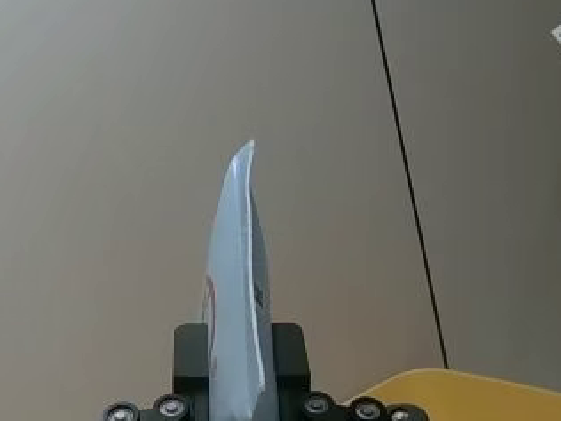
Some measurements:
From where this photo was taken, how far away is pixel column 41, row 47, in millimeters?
Roughly 441 mm from the viewpoint.
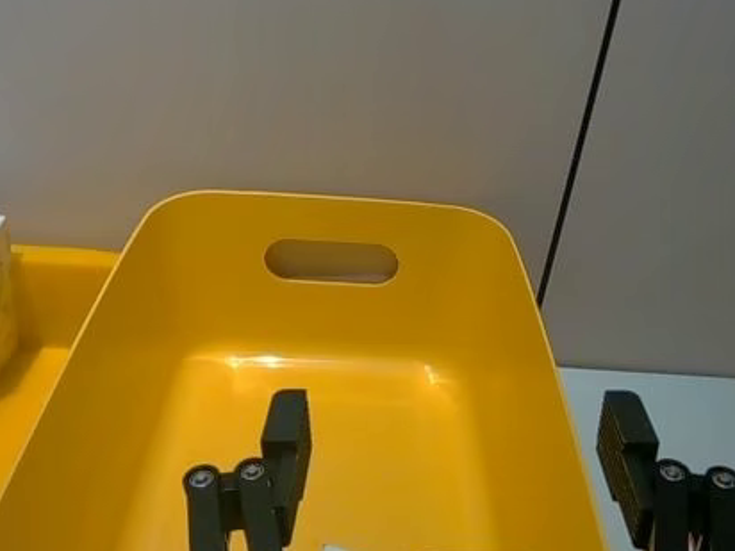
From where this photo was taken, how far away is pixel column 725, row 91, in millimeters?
Roughly 362 mm from the viewpoint.
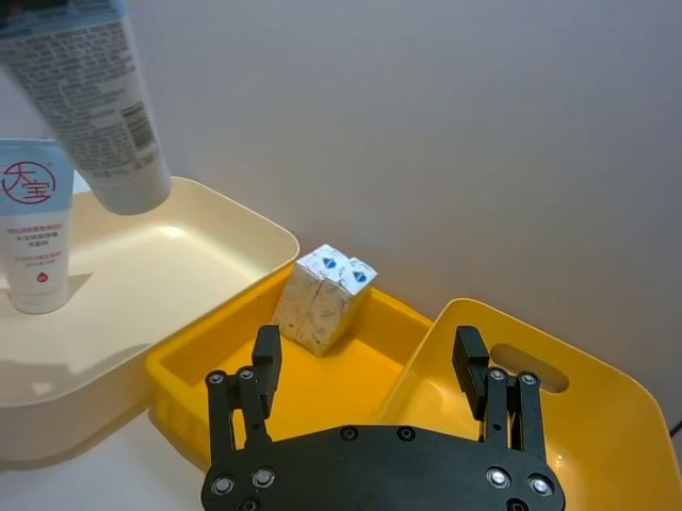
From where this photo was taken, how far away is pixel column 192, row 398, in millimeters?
Roughly 305 mm from the viewpoint.
